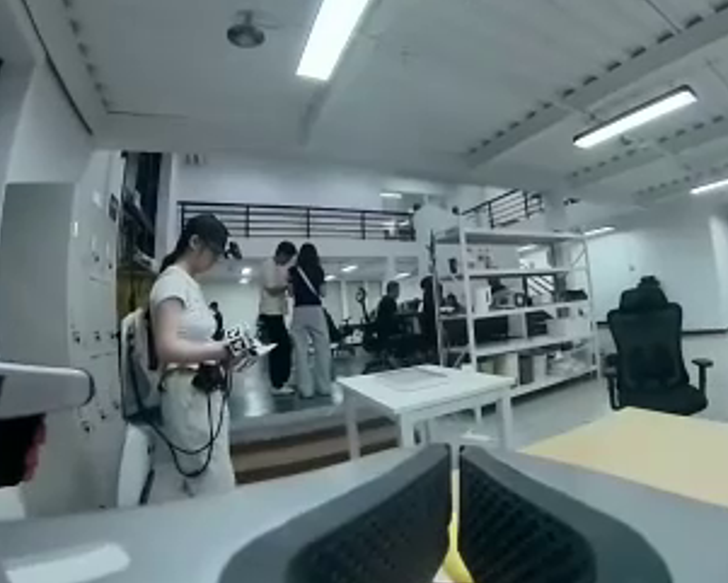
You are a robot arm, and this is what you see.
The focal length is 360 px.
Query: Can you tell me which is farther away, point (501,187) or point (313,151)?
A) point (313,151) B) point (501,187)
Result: B
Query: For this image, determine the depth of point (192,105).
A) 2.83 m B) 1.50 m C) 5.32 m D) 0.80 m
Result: A
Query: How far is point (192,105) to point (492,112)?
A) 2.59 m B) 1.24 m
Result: A
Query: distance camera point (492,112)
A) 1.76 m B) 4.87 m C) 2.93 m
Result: C
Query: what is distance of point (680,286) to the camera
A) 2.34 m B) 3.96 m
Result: B
